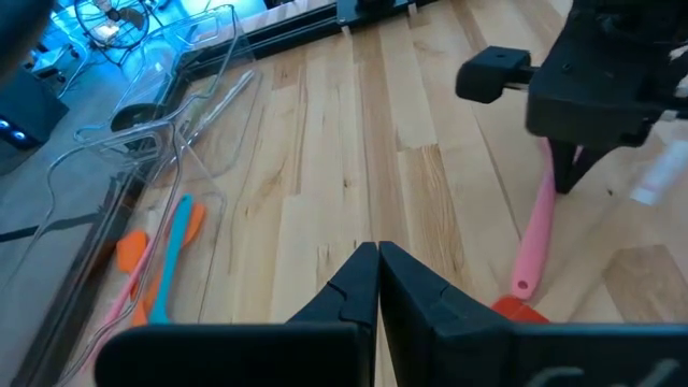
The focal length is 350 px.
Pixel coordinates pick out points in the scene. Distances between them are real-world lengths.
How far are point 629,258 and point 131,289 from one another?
1.442ft

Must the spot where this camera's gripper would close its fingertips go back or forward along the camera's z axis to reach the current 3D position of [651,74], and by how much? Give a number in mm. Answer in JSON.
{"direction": "forward", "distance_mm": 72}

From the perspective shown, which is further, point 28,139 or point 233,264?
point 28,139

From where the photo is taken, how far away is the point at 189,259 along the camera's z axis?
0.377m

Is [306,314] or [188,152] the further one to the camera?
[188,152]

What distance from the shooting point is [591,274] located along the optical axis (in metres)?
0.246

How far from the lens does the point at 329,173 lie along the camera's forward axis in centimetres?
38.8

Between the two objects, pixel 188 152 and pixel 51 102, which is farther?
pixel 51 102

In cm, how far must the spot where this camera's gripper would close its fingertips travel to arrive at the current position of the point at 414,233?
20.7

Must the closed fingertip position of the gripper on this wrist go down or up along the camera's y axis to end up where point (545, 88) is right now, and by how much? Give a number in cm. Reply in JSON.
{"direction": "up", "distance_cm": 7.7}

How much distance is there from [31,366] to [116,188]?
0.739 feet

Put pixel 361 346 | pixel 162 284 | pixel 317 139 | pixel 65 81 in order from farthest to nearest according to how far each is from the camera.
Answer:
pixel 65 81
pixel 317 139
pixel 162 284
pixel 361 346

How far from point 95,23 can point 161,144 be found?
13.235 ft

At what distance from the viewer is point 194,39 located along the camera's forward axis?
69.6 cm

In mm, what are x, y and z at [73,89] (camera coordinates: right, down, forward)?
(-2567, -1009, 3242)

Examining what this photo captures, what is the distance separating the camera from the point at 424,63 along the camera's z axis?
449 millimetres

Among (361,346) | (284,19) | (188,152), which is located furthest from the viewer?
(284,19)

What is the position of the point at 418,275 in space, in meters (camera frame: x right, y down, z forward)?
(0.016, 0.018, 0.079)

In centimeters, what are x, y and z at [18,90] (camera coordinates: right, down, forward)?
(-254.4, -82.5, 268.1)

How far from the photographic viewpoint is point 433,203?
32.2cm

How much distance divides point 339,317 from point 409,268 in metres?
0.029

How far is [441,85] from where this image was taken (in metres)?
0.414

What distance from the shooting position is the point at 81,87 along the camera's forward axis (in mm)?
3221

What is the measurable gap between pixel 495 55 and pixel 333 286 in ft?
0.845

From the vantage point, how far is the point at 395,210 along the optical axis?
1.089ft

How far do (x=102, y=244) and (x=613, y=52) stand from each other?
1.704 ft

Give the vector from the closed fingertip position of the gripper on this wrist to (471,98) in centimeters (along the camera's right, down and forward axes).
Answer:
(8.5, -9.4, 15.5)
